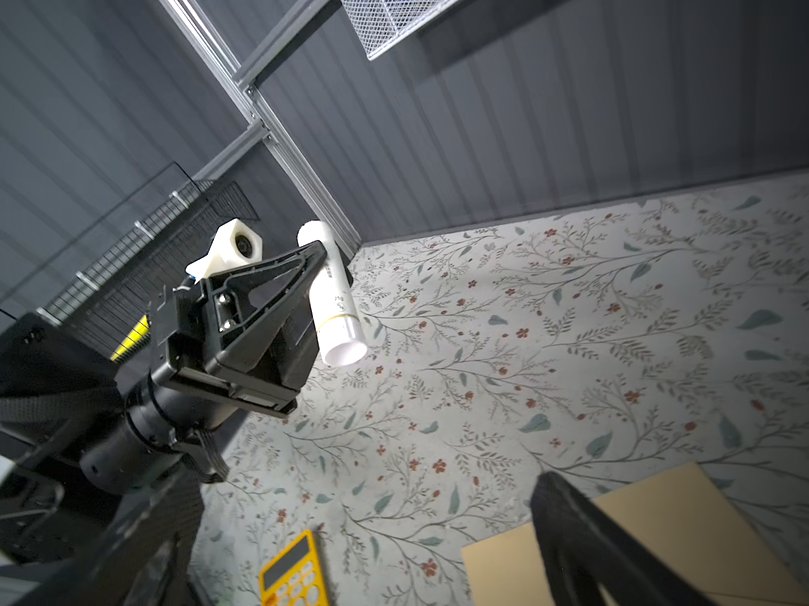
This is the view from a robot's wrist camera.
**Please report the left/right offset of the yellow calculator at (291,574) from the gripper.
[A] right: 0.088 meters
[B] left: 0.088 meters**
[B]

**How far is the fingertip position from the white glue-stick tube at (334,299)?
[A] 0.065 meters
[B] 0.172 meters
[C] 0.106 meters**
[C]

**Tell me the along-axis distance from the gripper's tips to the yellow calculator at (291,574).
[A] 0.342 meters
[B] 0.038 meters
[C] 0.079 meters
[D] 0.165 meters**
[D]

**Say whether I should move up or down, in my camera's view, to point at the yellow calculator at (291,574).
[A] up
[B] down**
[B]

